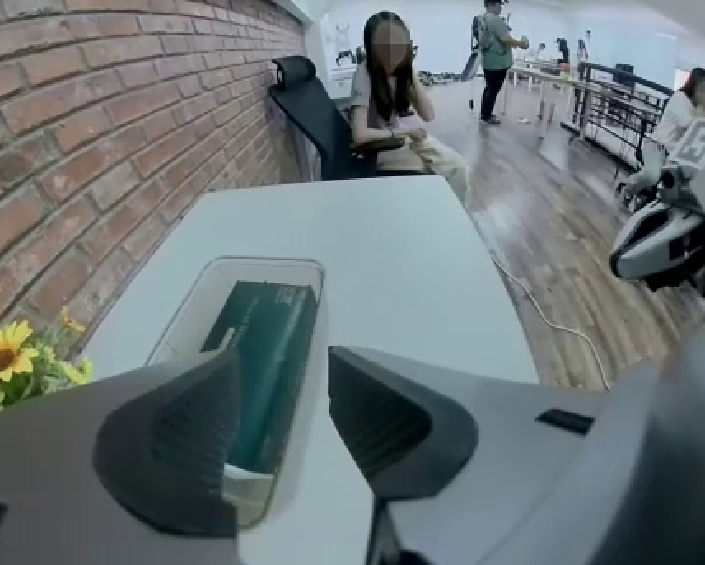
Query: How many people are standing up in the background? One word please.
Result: One
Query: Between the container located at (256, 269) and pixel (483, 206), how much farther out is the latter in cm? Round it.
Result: 141
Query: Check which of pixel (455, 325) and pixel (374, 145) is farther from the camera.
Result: pixel (374, 145)
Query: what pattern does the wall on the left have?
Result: Red brick with pale mortar lines
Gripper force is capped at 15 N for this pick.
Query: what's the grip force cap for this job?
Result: The gripper force is capped at 15 N.
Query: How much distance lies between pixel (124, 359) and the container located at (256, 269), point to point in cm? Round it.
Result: 24
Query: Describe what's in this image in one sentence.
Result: A gripper with dark jaws is over a white table holding a clear bin with a green box in it, while people sit and stand in the room beyond.
